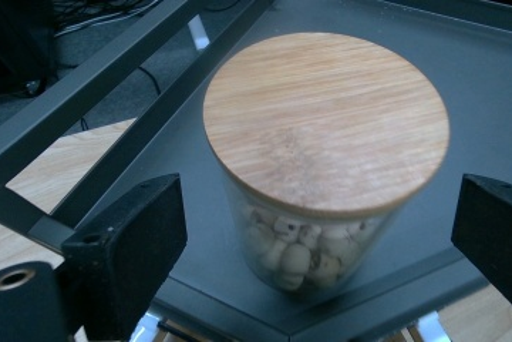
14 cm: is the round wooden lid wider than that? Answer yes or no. No.
